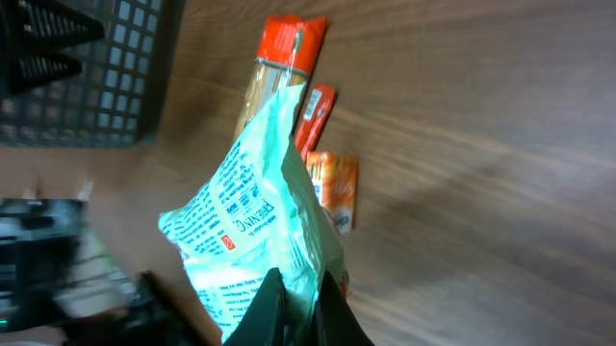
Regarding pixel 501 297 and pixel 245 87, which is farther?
pixel 245 87

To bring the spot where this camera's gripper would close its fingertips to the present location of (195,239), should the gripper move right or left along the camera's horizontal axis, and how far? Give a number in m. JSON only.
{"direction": "left", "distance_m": 0.041}

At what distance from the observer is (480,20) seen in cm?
25.3

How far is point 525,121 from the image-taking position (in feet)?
0.748

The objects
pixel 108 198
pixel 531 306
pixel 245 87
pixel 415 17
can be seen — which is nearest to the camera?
pixel 531 306

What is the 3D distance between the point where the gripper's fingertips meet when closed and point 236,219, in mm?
30

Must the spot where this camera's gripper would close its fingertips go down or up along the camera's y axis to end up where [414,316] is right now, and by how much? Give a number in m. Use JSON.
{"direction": "down", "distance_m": 0.089}

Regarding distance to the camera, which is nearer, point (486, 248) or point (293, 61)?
point (486, 248)

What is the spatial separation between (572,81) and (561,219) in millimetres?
96

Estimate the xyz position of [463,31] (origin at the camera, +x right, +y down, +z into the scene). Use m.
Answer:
(0.133, -0.119, 0.261)

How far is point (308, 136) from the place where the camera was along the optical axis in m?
0.345

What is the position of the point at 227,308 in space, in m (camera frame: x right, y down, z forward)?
(-0.028, 0.049, 0.111)

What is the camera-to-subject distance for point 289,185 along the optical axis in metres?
0.087

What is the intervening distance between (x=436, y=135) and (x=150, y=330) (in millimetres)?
458

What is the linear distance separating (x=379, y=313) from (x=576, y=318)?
142 millimetres

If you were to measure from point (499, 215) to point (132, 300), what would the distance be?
0.579 meters

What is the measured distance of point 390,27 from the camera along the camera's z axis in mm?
305

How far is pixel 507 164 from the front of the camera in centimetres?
23.3

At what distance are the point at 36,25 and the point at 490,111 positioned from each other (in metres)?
0.399

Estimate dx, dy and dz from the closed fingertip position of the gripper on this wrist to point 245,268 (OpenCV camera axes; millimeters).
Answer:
(-19, -3, 7)

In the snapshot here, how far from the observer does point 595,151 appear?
202 millimetres

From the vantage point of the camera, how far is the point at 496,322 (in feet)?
0.751

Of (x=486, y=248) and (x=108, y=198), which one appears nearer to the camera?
(x=486, y=248)

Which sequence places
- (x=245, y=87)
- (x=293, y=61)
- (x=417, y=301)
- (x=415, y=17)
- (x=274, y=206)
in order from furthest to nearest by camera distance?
(x=245, y=87), (x=293, y=61), (x=415, y=17), (x=417, y=301), (x=274, y=206)

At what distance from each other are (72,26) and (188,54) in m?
0.261

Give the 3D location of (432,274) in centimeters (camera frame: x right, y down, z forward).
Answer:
(10.7, 8.6, 26.0)

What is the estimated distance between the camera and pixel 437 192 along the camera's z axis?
263mm
